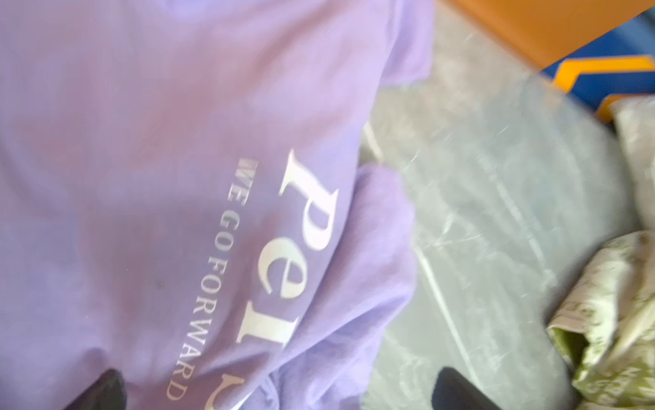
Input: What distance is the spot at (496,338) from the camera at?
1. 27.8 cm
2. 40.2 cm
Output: 1. 27.8 cm
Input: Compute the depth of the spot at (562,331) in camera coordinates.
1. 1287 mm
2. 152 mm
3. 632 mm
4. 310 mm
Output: 4. 310 mm
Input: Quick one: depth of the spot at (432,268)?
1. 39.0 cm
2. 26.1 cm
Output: 2. 26.1 cm
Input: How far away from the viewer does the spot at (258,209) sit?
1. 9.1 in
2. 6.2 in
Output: 2. 6.2 in
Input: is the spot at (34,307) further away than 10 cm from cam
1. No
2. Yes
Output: 2. Yes
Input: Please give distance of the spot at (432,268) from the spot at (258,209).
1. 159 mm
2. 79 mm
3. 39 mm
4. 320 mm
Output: 1. 159 mm
